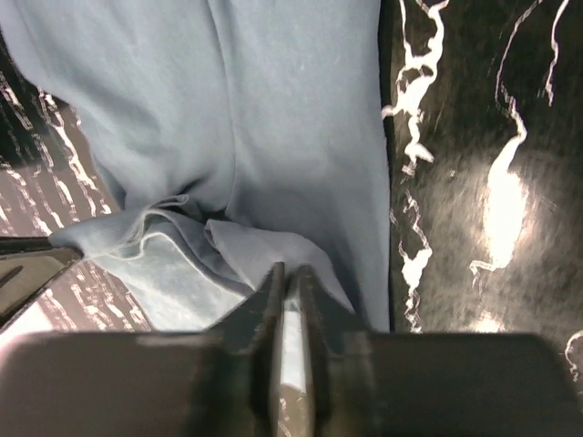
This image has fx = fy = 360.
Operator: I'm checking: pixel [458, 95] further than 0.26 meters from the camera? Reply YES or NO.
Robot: NO.
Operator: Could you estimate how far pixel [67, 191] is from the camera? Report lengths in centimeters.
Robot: 38.2 centimeters.
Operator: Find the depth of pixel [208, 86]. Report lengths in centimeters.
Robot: 19.8 centimeters.
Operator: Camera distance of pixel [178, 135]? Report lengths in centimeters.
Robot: 21.7 centimeters.
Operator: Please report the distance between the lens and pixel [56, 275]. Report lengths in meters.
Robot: 0.264 meters.
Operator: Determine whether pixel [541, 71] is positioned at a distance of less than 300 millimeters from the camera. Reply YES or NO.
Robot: YES.
